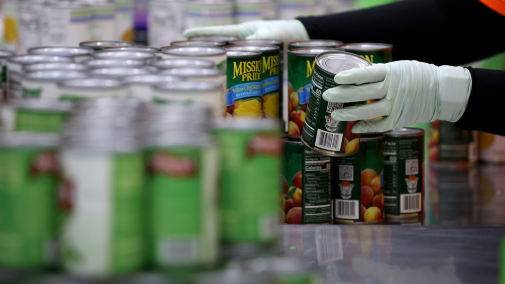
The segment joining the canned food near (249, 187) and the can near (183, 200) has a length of 8 centimetres.
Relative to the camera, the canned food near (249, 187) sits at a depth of 84 centimetres.
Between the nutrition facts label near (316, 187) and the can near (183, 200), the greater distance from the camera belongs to the nutrition facts label.
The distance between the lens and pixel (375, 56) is 132 centimetres.
